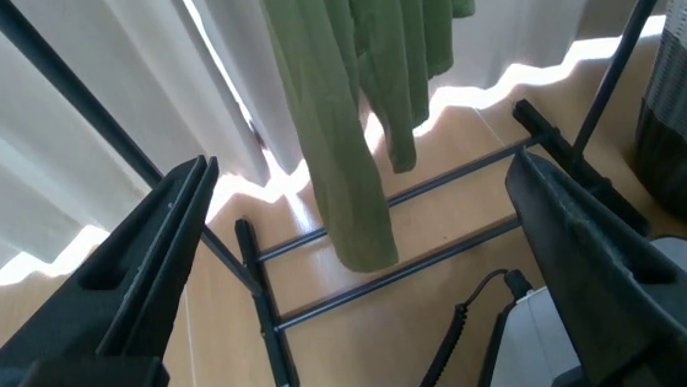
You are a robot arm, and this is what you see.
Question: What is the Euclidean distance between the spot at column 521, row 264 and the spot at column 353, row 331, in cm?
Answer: 33.8 centimetres

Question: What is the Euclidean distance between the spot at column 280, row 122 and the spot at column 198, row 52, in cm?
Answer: 21.3 centimetres

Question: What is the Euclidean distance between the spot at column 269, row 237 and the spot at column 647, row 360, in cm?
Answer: 78.7 centimetres

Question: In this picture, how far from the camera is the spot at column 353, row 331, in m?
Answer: 0.740 metres

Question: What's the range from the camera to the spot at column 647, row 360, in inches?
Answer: 4.1 inches

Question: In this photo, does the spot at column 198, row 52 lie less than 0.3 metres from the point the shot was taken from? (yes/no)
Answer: no

